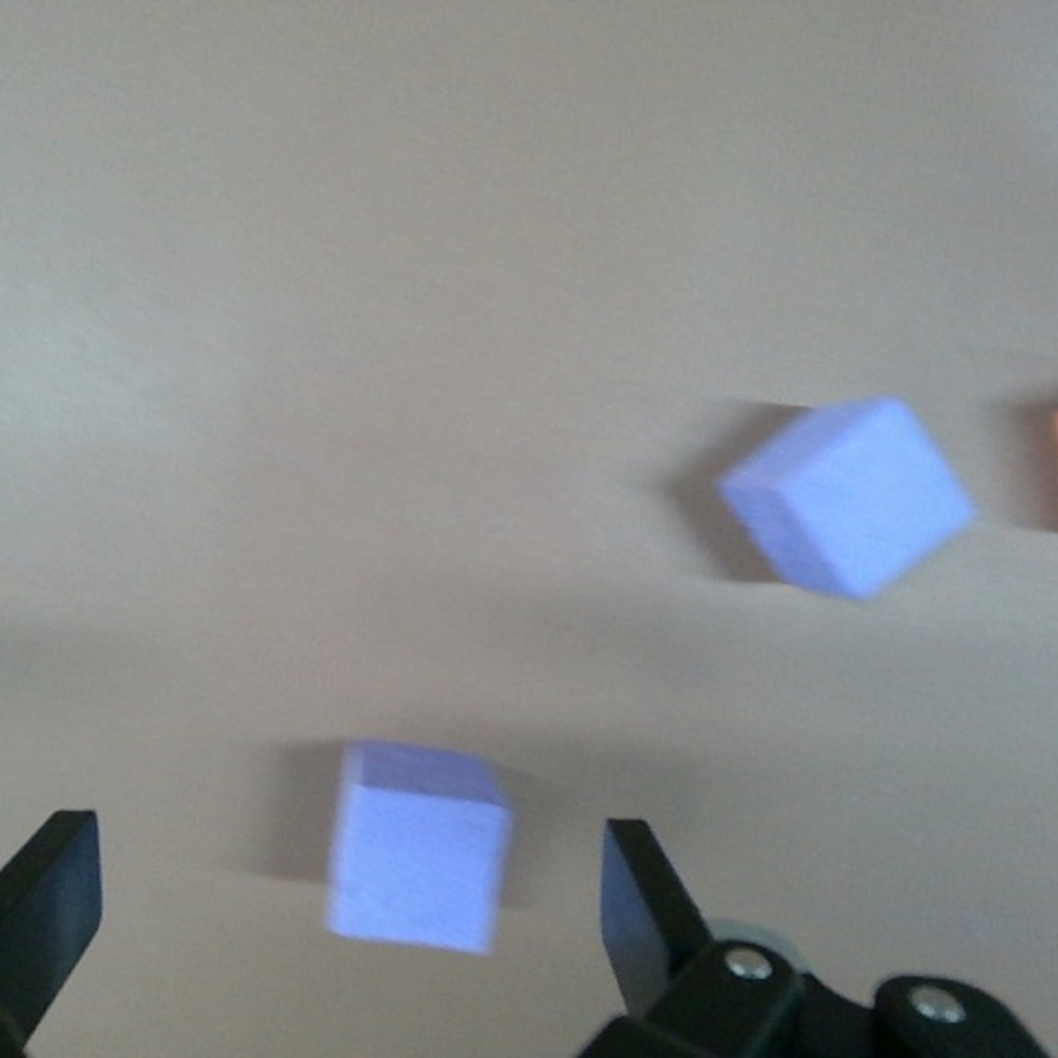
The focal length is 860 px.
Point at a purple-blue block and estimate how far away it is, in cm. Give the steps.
Location: (426, 816)
Edge pixels: (406, 941), (433, 751)
Apparent size = √((433 − 406)² + (941 − 751)²) = 192 px
True size ≈ 7.7 cm
Depth = focal length × true size / apparent size = 860 × 7.7 / 192 = 34.5 cm
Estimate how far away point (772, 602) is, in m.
0.397
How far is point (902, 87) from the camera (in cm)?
38.8
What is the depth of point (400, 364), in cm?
37.8
